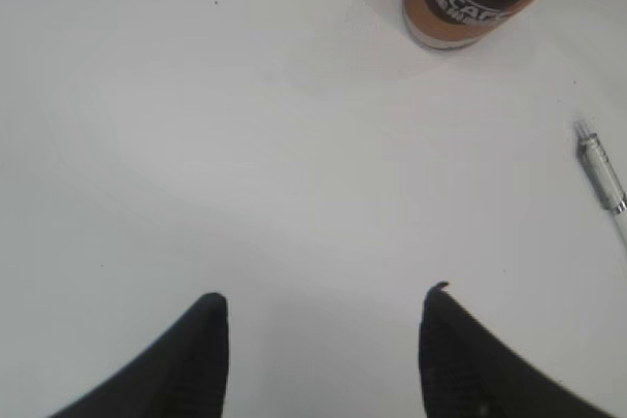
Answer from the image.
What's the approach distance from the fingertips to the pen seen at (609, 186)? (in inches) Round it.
About 8 in.
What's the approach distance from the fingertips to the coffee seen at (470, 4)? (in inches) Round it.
About 7 in.
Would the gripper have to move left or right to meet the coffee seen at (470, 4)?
Right.
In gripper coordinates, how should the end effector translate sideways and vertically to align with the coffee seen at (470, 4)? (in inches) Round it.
Right 3 in, then up 3 in.
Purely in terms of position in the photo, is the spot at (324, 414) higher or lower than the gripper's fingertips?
Lower.
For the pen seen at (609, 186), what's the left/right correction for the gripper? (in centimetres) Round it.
Right 18 cm.
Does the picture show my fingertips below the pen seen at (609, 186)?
Yes.
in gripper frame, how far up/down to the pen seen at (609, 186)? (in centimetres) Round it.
Down 4 cm.
